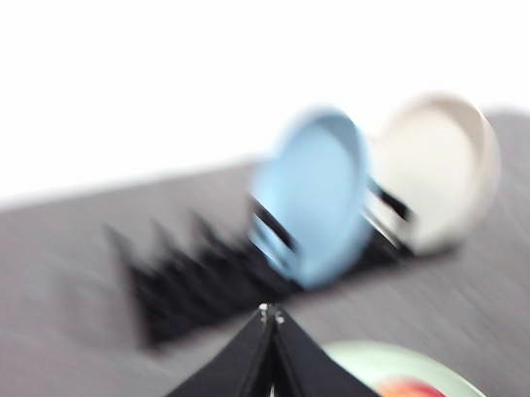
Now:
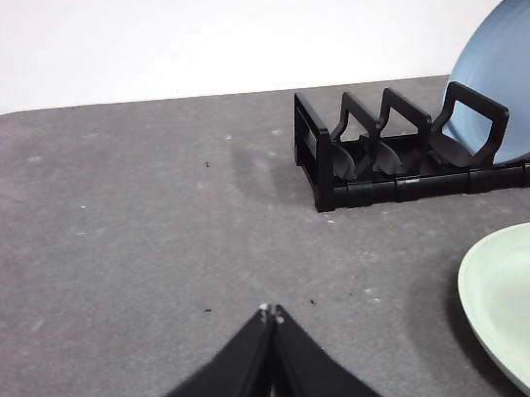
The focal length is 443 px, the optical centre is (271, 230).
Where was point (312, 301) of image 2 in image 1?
out of view
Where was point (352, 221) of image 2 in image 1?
[173, 363]
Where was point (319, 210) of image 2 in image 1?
[143, 354]
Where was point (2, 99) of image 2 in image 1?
out of view
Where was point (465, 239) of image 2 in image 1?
hidden
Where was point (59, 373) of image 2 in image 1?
out of view
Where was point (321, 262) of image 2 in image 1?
out of view
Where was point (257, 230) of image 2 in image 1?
[81, 392]
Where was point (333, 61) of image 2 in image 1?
[163, 153]
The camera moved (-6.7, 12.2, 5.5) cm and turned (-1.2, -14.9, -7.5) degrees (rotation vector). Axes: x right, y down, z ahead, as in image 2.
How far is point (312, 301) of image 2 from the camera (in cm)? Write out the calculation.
Match in image 1: out of view, so can't triangulate
Depth by eye ≈ 30.6 cm
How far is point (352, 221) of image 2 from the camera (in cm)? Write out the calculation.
Match in image 1: (173, 363)
Lens distortion: small
With the camera's turn undone = (173, 363) rotated by (1.2, 14.9, 7.5) degrees = (274, 343)
Shift in y = 343 - 221 = 122 px
Pixels from centre = 343 - 230 = 113 px
Depth = (focal length * move down - pixels from centre * move ahead) / shift = (443 * 12.2 - 113 * 5.5) / 122 = (5404.6 - 621.5) / 122 = 4783.1 / 122 = 39.2 cm
